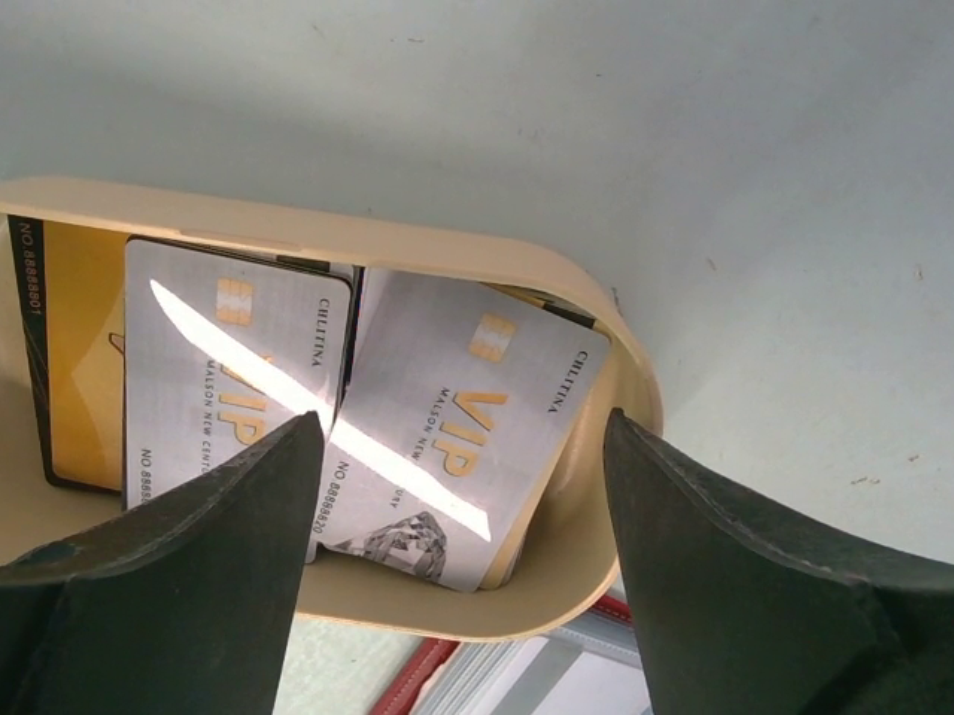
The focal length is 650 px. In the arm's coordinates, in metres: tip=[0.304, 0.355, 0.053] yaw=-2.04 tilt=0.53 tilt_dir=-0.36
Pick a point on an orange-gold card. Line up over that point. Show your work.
Orange-gold card: pixel (84, 343)
Going straight down, the gripper lands at: (464, 407)
Error right in the picture ≈ -0.102 m
Error up in the picture ≈ 0.011 m
Picture right, in the arm's axes = (cos(yaw), sin(yaw)) = (cos(-2.04), sin(-2.04)) = (-0.452, -0.892)
Picture up, in the arm's axes = (-sin(yaw), cos(yaw)) = (0.892, -0.452)
Move = error right · picture right + error up · picture up = -0.102 · (-0.452, -0.892) + 0.011 · (0.892, -0.452) = (0.056, 0.086) m
Goal = tip + move = (0.304, 0.355) + (0.056, 0.086) = (0.360, 0.441) m
Length of the move = √(0.056² + 0.086²) = 0.103 m
Lined up before the move (within 0.02 m)? 0.103 ≥ 0.02, so no
